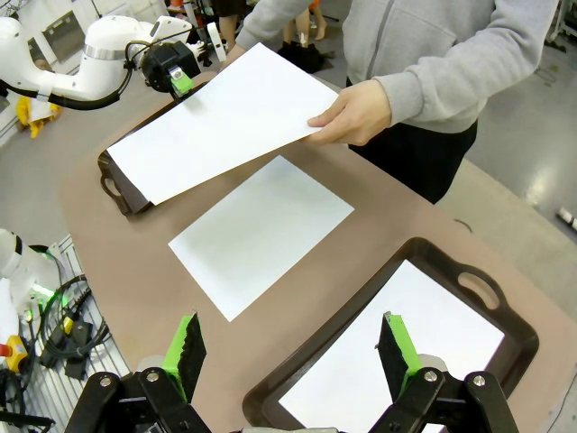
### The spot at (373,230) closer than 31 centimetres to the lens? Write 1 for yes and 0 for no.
0

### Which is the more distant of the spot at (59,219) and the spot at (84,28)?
the spot at (84,28)

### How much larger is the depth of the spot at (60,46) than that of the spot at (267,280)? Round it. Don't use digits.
two hundred thirty centimetres

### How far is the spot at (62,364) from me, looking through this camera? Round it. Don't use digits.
sixty-one centimetres

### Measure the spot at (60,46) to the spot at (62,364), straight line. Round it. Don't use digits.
four hundred nine centimetres

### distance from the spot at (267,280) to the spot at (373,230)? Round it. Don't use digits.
twenty centimetres

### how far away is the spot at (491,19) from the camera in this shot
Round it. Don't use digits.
thirty-seven centimetres

